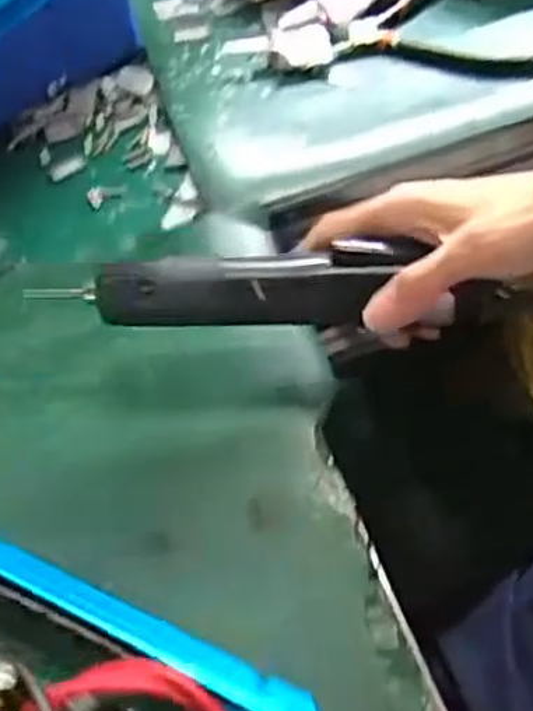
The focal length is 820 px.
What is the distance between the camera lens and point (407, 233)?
1.352 ft

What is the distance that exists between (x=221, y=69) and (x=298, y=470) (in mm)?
316

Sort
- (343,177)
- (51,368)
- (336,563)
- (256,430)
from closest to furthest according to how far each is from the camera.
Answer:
(336,563) → (256,430) → (51,368) → (343,177)

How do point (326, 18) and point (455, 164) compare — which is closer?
point (455, 164)

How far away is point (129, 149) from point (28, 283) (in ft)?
0.407

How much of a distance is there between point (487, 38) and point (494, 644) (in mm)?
424

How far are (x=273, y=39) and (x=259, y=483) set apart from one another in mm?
336

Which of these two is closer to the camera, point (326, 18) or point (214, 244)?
point (214, 244)

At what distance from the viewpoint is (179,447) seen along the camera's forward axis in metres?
0.448

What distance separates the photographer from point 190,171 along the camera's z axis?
0.565 m

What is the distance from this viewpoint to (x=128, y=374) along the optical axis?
1.558 ft

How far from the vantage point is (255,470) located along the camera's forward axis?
1.417ft

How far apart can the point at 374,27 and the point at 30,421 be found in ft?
1.196

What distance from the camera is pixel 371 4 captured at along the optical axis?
0.615 m

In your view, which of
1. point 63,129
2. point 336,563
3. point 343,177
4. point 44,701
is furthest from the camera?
point 63,129

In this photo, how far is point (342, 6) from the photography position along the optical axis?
0.611 meters

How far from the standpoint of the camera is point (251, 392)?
0.462 meters

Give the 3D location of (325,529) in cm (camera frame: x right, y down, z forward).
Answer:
(3.0, 8.9, 40.9)

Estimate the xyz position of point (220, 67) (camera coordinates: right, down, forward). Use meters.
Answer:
(-0.030, -0.199, 0.606)

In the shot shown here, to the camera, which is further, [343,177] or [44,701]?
[343,177]

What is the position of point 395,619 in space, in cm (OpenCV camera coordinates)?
(6.1, 12.6, 37.6)

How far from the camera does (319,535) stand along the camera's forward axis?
1.344 feet

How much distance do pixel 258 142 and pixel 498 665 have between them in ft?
1.281
